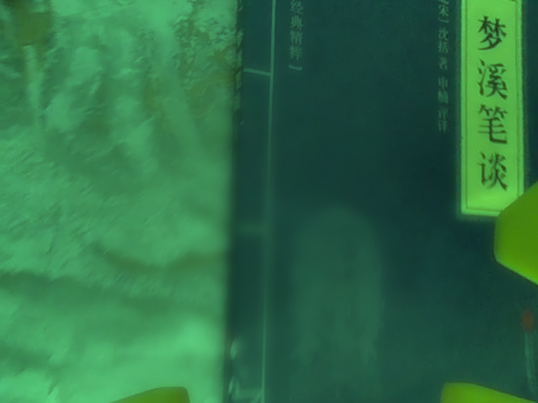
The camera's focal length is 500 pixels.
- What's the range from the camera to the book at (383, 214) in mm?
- 163mm.
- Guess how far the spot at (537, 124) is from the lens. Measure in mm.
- 196mm.
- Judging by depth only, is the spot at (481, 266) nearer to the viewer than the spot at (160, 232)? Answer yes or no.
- No.
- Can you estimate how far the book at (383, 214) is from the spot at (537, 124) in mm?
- 86mm.
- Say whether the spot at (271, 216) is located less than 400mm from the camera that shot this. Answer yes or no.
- Yes.
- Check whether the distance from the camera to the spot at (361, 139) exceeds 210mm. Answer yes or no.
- No.
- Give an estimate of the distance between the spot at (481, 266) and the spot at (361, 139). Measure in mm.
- 65mm.
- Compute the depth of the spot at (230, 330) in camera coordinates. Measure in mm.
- 148mm.
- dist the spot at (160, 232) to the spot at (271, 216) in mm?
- 34mm.
